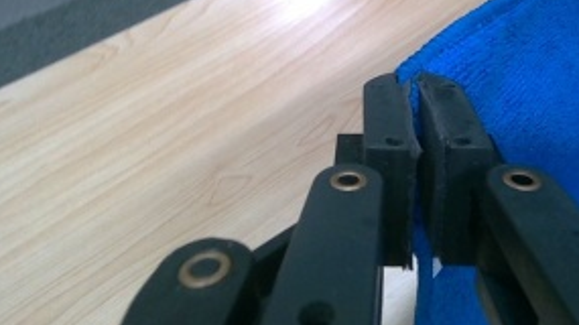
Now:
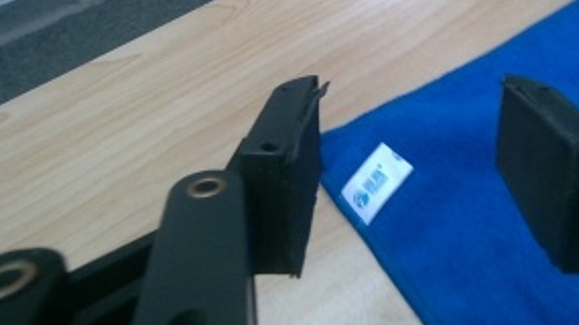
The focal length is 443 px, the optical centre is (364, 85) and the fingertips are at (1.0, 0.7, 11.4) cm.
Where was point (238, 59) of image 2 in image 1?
[105, 101]
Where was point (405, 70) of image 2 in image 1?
[248, 104]
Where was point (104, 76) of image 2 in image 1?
out of view
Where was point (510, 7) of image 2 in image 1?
[336, 50]
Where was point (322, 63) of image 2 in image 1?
[179, 102]
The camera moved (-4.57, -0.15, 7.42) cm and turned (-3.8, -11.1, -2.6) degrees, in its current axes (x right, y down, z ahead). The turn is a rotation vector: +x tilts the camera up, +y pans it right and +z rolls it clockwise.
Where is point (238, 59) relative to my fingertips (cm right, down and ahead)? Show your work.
Same point in image 1: (105, 101)
Lens distortion: small, but the point shifts too little to triangulate reliably
Depth ≈ 28.5 cm
Right of the camera = (x - centre x) * depth / focal length = (238 - 364) * 28.5 / 443 = -8.1 cm
Down from the camera = (y - centre y) * depth / focal length = (59 - 85) * 28.5 / 443 = -1.7 cm
From the fingertips = (right, down, depth) - fingertips = (-8.1, -1.7, 28.5) - (1.0, 0.7, 11.4) = (-9.1, -2.4, 17.1) cm
Between the fingers? no
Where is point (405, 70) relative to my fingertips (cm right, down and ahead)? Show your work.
Same point in image 1: (248, 104)
Lens distortion: small
Corrected for the turn = (248, 104) rotated by (3.8, 11.1, 2.6) degrees = (336, 71)
Disparity in x = 336 - 405 = -69 px
Pixels from centre = 336 - 364 = -28 px
Depth = (focal length * move right - pixels from centre * move ahead) / disparity = (443 * (-4.57) - (-28) * 7.42) / (-69) = (-2024.51 - (-207.76)) / (-69) = -1816.75 / (-69) = 26.3 cm
Right of the camera = (x - centre x) * depth / focal length = (405 - 364) * 26.3 / 443 = 2.4 cm
Down from the camera = (y - centre y) * depth / focal length = (70 - 85) * 26.3 / 443 = -0.9 cm
From the fingertips = (right, down, depth) - fingertips = (2.4, -0.9, 26.3) - (1.0, 0.7, 11.4) = (1.4, -1.6, 14.9) cm
Between the fingers? no
